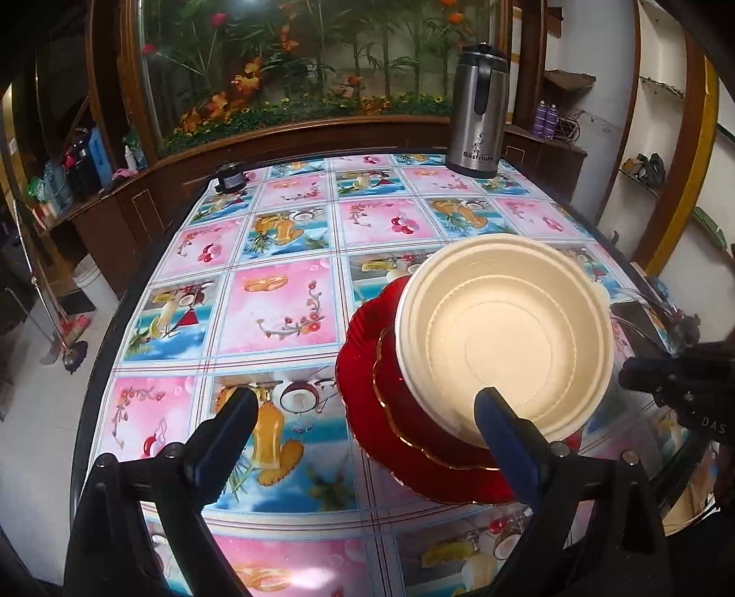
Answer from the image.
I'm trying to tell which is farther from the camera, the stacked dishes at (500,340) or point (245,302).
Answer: point (245,302)
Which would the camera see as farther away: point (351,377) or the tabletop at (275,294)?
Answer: tabletop at (275,294)
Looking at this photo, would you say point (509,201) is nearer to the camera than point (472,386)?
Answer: nope
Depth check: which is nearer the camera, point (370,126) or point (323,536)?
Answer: point (323,536)
